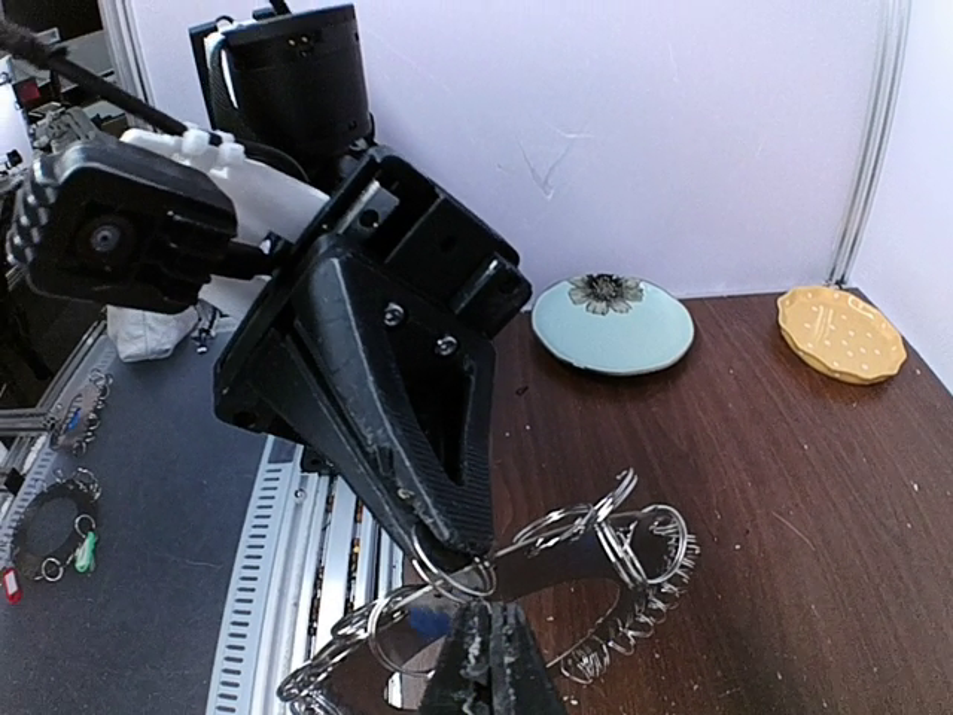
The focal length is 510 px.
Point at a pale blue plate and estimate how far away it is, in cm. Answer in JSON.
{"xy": [606, 323], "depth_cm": 61.0}
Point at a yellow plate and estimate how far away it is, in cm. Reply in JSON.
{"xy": [839, 334], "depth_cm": 55.9}
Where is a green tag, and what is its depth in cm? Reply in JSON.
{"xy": [87, 551], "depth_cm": 38.6}
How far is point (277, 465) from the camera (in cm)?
47.6
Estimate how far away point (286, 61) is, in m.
0.154
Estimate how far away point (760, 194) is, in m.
0.633
